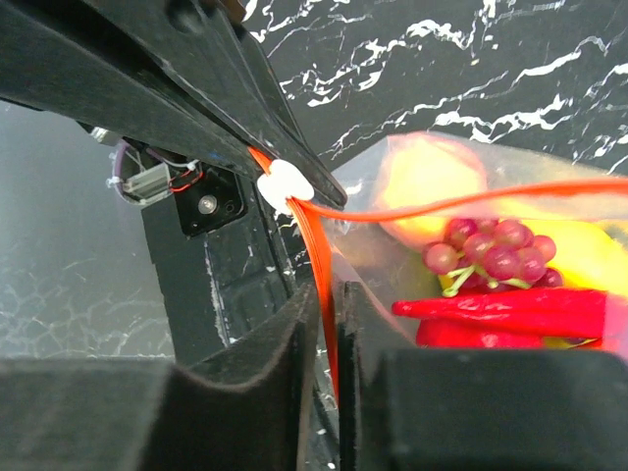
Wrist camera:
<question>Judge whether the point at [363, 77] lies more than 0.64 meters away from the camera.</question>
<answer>No</answer>
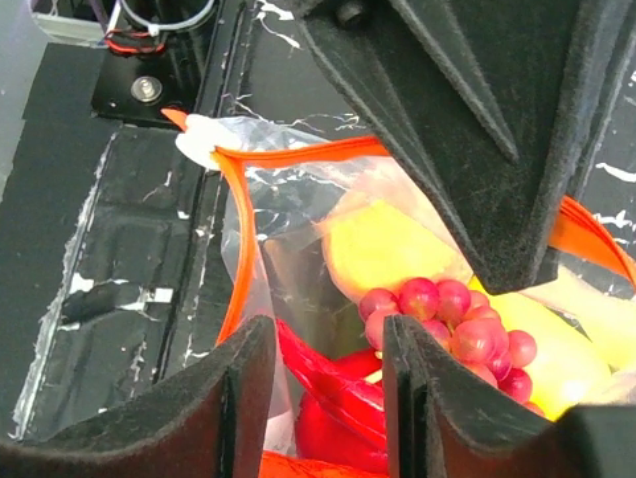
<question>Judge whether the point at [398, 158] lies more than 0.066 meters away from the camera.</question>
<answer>Yes</answer>
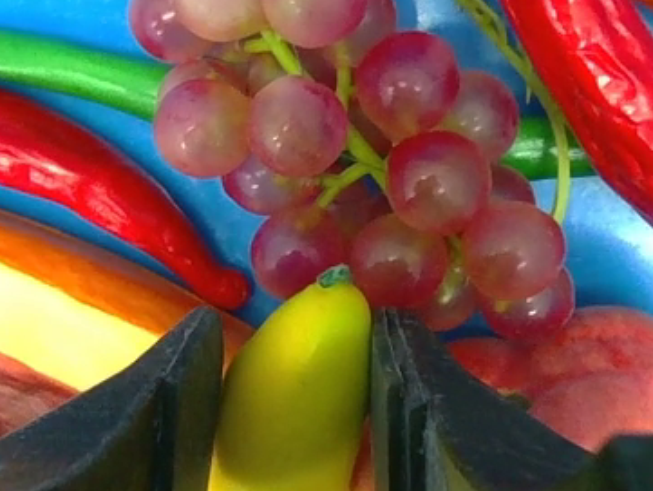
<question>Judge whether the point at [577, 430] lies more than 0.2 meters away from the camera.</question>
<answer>No</answer>
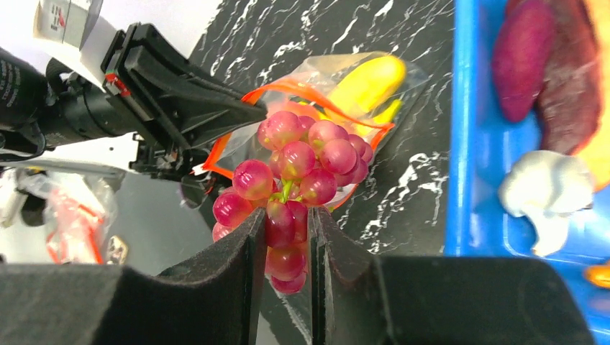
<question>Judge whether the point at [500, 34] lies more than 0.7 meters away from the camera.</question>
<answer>No</answer>
